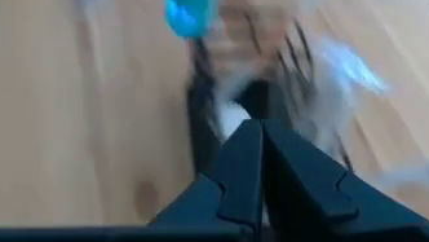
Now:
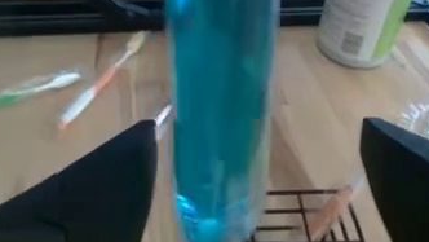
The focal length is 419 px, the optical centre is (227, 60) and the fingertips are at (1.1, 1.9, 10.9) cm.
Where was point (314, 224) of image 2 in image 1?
[263, 41]
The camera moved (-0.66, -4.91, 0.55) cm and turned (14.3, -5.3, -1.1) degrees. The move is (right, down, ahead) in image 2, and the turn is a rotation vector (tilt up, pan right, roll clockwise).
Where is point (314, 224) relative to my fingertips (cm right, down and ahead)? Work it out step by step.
Same point in image 1: (263, 41)
Lens distortion: small
Corrected for the turn = (263, 41) rotated by (-14.3, 5.3, 1.1) degrees = (303, 148)
Shift in y = 148 - 224 = -76 px
Pixels from centre = 148 - 60 = 88 px
Depth = (focal length · move down - pixels from centre · move ahead) / shift = (419 · (-4.91) - 88 · 0.55) / (-76) = (-2057.29 - 48.4) / (-76) = -2105.69 / (-76) = 27.7 cm
Right of the camera = (x - centre x) · depth / focal length = (314 - 227) · 27.7 / 419 = 5.8 cm
Down from the camera = (y - centre y) · depth / focal length = (224 - 60) · 27.7 / 419 = 10.8 cm
Offset = (right, down, depth) - fingertips = (5.8, 10.8, 27.7) - (1.1, 1.9, 10.9) = (4.7, 8.9, 16.8) cm
Between the fingers? no
